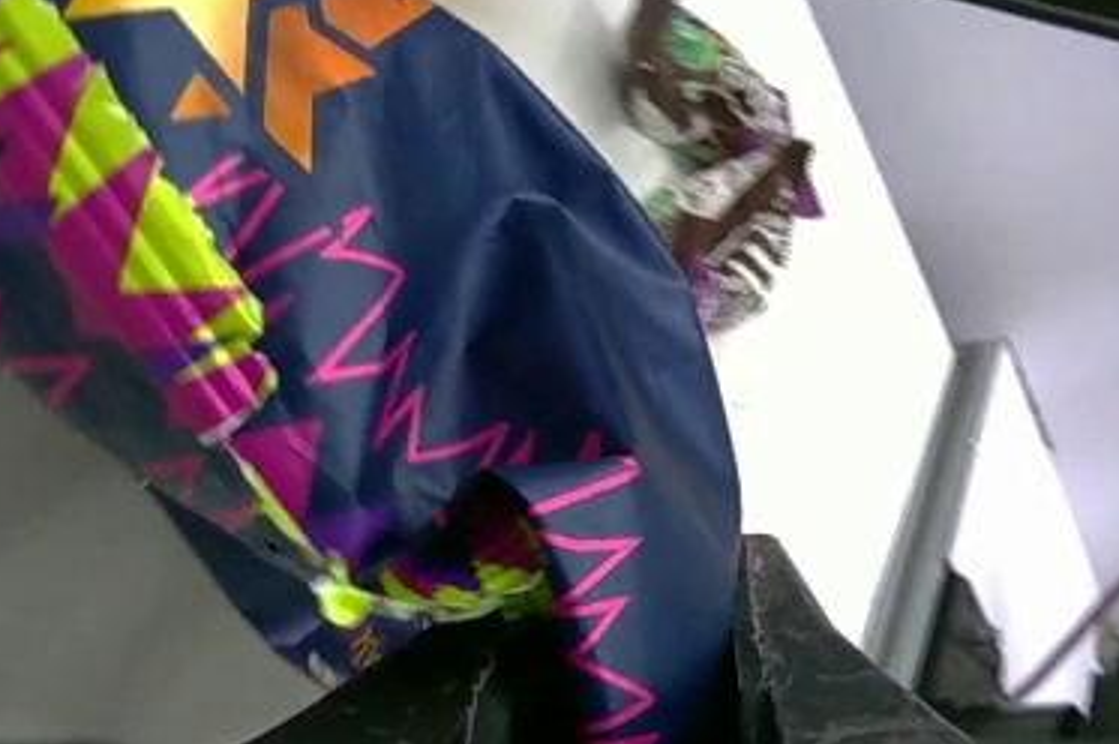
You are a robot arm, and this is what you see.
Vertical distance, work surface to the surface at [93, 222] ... 13.9 centimetres
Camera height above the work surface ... 21.3 centimetres
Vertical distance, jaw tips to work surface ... 12.8 centimetres
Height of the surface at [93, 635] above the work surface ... 0.0 centimetres
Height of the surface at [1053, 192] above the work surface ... 6.3 centimetres
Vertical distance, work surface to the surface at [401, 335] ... 14.7 centimetres
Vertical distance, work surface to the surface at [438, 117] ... 14.8 centimetres
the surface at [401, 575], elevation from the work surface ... 14.5 centimetres
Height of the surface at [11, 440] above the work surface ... 0.0 centimetres
